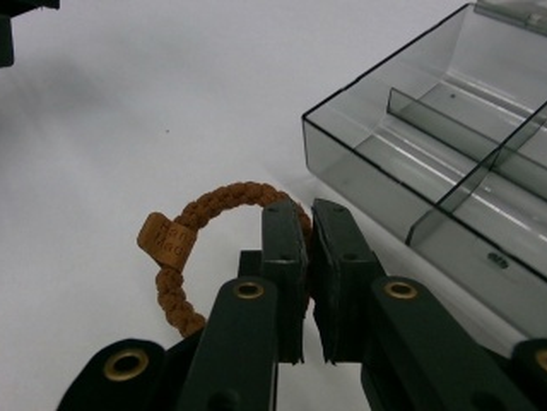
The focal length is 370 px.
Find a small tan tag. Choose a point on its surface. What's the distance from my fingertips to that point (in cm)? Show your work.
Where the fingertips would meet: pixel (300, 233), depth ≈ 11.2 cm
Small tan tag: pixel (166, 240), depth ≈ 9.6 cm
Forward = object depth - fingertip depth = 9.6 - 11.2 = -1.6 cm
Right of the fingertips ≈ -3.6 cm
Down from the fingertips ≈ 0.1 cm
Total distance = √(forward² + right² + down²) = √((-1.6)² + (-3.6)² + 0.1²) = 3.9 cm
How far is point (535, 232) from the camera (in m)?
0.16
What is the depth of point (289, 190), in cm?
19.3
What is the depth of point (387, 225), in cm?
16.0
